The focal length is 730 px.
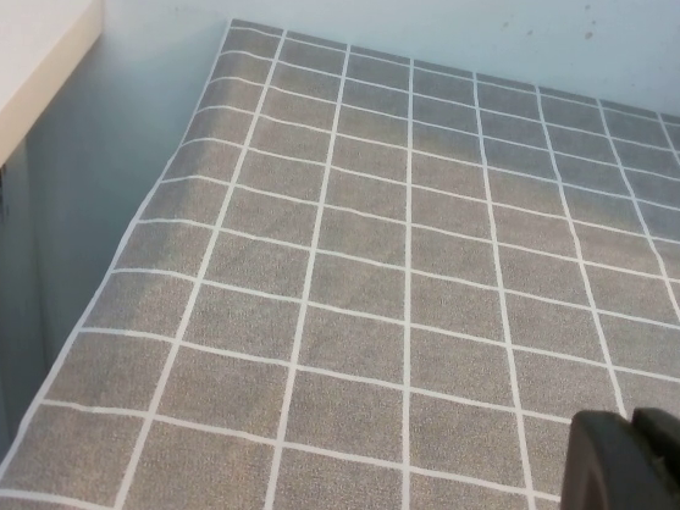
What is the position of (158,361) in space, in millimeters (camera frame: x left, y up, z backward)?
(73, -43, -296)

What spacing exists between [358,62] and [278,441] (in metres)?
0.355

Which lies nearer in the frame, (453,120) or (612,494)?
(612,494)

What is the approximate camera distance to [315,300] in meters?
0.345

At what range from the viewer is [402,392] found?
311 millimetres

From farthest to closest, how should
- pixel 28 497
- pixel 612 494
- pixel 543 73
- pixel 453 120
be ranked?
1. pixel 543 73
2. pixel 453 120
3. pixel 28 497
4. pixel 612 494

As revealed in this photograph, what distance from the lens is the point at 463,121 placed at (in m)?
0.523

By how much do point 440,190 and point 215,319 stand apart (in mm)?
181

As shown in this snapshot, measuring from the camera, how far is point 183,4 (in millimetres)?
562

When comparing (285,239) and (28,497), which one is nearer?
(28,497)

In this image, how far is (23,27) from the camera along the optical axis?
1.601 feet

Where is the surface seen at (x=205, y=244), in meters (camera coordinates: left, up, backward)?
(0.065, 0.005, -0.359)

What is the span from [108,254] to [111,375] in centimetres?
45.2

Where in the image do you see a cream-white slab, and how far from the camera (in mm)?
(3, 60), 450 mm

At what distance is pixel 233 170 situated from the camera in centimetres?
41.4

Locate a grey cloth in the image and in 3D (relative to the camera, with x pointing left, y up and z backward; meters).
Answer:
(357, 293), at (-0.008, -0.019, -0.355)

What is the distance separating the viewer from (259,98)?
0.483 meters

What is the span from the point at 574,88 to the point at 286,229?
12.88 inches

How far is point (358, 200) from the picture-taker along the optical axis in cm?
41.8
